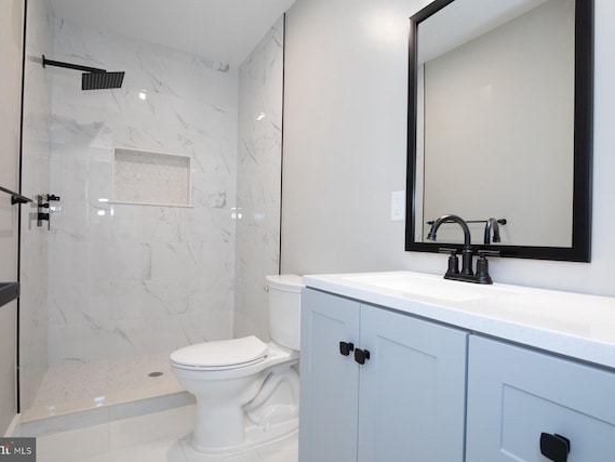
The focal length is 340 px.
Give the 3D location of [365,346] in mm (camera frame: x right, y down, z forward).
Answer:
(151, 300, 883)

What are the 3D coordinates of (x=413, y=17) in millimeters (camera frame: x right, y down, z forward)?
(426, -857, 1370)

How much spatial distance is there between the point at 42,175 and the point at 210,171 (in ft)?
3.98

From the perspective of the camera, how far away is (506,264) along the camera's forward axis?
107 cm

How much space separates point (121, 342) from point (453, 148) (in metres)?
2.81

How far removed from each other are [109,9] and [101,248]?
5.69ft

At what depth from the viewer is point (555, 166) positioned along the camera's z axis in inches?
38.2

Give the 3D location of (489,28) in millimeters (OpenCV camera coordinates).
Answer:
(622, -692, 1166)

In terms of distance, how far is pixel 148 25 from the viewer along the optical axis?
2.57m

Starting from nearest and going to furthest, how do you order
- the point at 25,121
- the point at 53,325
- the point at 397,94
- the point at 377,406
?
the point at 377,406 → the point at 397,94 → the point at 25,121 → the point at 53,325

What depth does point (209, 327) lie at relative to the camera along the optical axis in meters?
3.08

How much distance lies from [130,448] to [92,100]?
2424mm

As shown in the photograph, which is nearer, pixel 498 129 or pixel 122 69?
pixel 498 129

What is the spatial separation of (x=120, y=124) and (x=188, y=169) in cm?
61

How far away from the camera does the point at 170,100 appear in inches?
114

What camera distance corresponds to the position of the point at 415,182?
136cm

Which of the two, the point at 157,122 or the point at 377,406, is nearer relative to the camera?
the point at 377,406

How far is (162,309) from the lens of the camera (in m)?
2.90

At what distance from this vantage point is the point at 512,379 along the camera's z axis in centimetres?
56

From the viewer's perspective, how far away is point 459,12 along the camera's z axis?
1.23 metres

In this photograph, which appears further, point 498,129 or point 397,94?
point 397,94

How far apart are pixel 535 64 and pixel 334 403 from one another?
118 centimetres

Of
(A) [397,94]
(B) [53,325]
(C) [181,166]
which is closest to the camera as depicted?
(A) [397,94]
